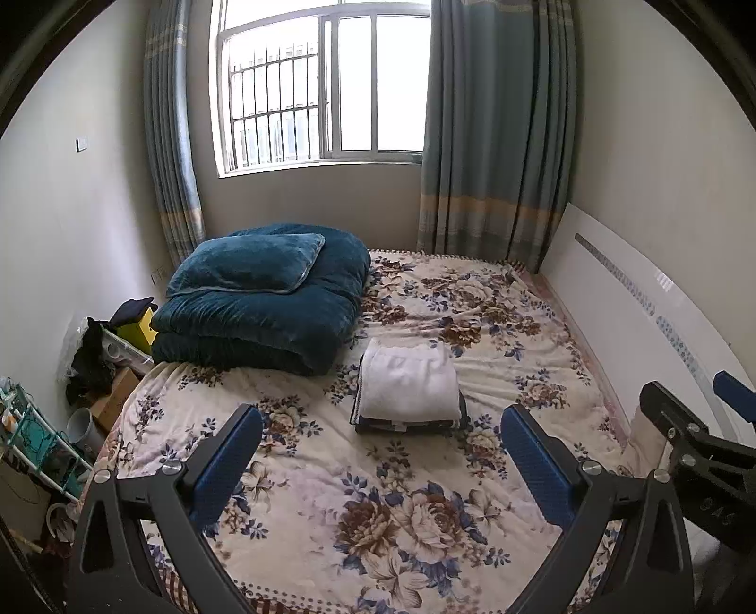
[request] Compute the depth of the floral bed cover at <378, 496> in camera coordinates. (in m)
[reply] It's roughly 0.628 m from the lens.
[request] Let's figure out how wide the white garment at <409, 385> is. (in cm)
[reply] Around 26.7 cm across.
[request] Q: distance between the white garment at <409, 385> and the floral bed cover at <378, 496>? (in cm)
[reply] 30.1 cm
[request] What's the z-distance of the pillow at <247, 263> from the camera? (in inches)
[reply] 40.6 in or so.
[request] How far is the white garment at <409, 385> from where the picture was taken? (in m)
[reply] Somewhere near 0.745 m.
